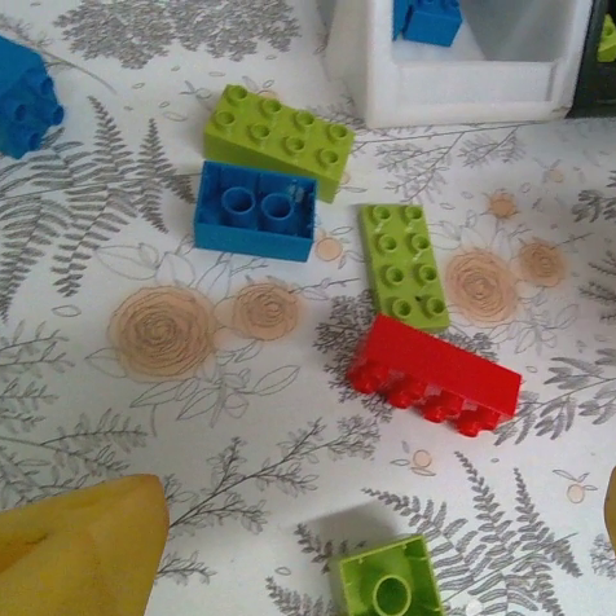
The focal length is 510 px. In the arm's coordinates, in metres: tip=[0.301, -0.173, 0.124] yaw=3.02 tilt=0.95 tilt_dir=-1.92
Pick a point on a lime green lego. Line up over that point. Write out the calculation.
Lime green lego: pixel (385, 583)
Going straight down, the gripper lands at: (300, 528)
Error right in the picture ~ 0.028 m
Error up in the picture ~ -0.018 m
Picture right, in the arm's axes = (cos(yaw), sin(yaw)) = (cos(3.02), sin(3.02)) = (-0.993, 0.121)
Picture up, in the arm's axes = (-sin(yaw), cos(yaw)) = (-0.121, -0.993)
Move = error right * picture right + error up * picture up = 0.028 * (-0.993, 0.121) + (-0.018) * (-0.121, -0.993) = (-0.026, 0.021) m
Target = tip + move = (0.301, -0.173) + (-0.026, 0.021) = (0.275, -0.152) m
Distance to move = sqrt((-0.026)**2 + 0.021**2) = 0.033 m
Already lined up (within 0.02 m)? 0.033 >= 0.02, so no
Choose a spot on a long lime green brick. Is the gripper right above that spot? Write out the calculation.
Long lime green brick: pixel (255, 132)
Going straight down, the gripper lands at: (300, 528)
Error right in the picture ~ -0.033 m
Error up in the picture ~ 0.161 m
Picture right, in the arm's axes = (cos(yaw), sin(yaw)) = (cos(3.02), sin(3.02)) = (-0.993, 0.121)
Picture up, in the arm's axes = (-sin(yaw), cos(yaw)) = (-0.121, -0.993)
Move = error right * picture right + error up * picture up = -0.033 * (-0.993, 0.121) + 0.161 * (-0.121, -0.993) = (0.013, -0.164) m
Target = tip + move = (0.301, -0.173) + (0.013, -0.164) = (0.314, -0.337) m
Distance to move = sqrt(0.013**2 + (-0.164)**2) = 0.165 m
Lined up (within 0.02 m)? 0.165 >= 0.02, so no
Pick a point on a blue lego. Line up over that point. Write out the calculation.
Blue lego: pixel (7, 104)
Going straight down, the gripper lands at: (300, 528)
Error right in the picture ~ -0.123 m
Error up in the picture ~ 0.144 m
Picture right, in the arm's axes = (cos(yaw), sin(yaw)) = (cos(3.02), sin(3.02)) = (-0.993, 0.121)
Picture up, in the arm's axes = (-sin(yaw), cos(yaw)) = (-0.121, -0.993)
Move = error right * picture right + error up * picture up = -0.123 * (-0.993, 0.121) + 0.144 * (-0.121, -0.993) = (0.105, -0.158) m
Target = tip + move = (0.301, -0.173) + (0.105, -0.158) = (0.406, -0.331) m
Distance to move = sqrt(0.105**2 + (-0.158)**2) = 0.190 m
Already lined up (within 0.02 m)? 0.190 >= 0.02, so no
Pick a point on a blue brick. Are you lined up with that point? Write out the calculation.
Blue brick: pixel (436, 20)
Going straight down, the gripper lands at: (300, 528)
Error right in the picture ~ 0.060 m
Error up in the picture ~ 0.272 m
Picture right, in the arm's axes = (cos(yaw), sin(yaw)) = (cos(3.02), sin(3.02)) = (-0.993, 0.121)
Picture up, in the arm's axes = (-sin(yaw), cos(yaw)) = (-0.121, -0.993)
Move = error right * picture right + error up * picture up = 0.060 * (-0.993, 0.121) + 0.272 * (-0.121, -0.993) = (-0.092, -0.263) m
Target = tip + move = (0.301, -0.173) + (-0.092, -0.263) = (0.209, -0.436) m
Distance to move = sqrt((-0.092)**2 + (-0.263)**2) = 0.279 m
Lined up (within 0.02 m)? 0.279 >= 0.02, so no
